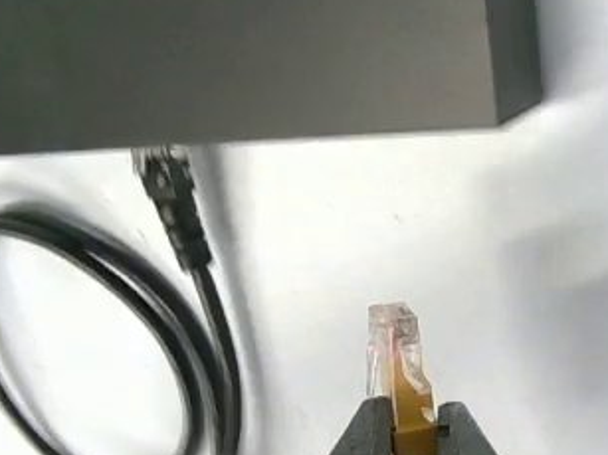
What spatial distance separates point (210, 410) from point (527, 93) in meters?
0.15

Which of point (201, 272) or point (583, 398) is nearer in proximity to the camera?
point (583, 398)

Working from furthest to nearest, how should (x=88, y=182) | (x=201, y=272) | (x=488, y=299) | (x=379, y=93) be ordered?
(x=88, y=182) → (x=201, y=272) → (x=488, y=299) → (x=379, y=93)

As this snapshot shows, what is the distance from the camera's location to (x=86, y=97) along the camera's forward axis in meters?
0.20

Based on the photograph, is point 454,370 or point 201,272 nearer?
point 454,370

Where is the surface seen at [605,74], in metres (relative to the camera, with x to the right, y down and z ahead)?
(0.058, -0.030, 0.146)

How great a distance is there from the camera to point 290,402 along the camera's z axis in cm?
22.5

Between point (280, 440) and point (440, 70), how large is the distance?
13.4 centimetres

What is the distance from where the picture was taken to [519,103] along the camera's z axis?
0.14 metres

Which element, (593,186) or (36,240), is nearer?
(593,186)

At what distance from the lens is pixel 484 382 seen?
18.2cm

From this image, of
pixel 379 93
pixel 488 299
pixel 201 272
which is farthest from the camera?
pixel 201 272

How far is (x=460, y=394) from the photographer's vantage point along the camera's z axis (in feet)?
0.61

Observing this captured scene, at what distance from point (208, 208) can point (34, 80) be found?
0.170 ft

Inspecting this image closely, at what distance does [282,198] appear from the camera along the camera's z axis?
20.4cm

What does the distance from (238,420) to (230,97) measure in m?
0.11

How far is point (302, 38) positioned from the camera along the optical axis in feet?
0.51

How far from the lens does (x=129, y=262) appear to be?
0.816ft

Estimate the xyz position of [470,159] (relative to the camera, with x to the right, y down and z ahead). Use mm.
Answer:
(36, -15, 169)

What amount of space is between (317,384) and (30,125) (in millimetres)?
100

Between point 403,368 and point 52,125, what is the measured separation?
4.78 inches

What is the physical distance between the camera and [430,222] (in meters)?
0.18

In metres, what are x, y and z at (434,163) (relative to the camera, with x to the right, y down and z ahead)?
(0.029, -0.014, 0.174)
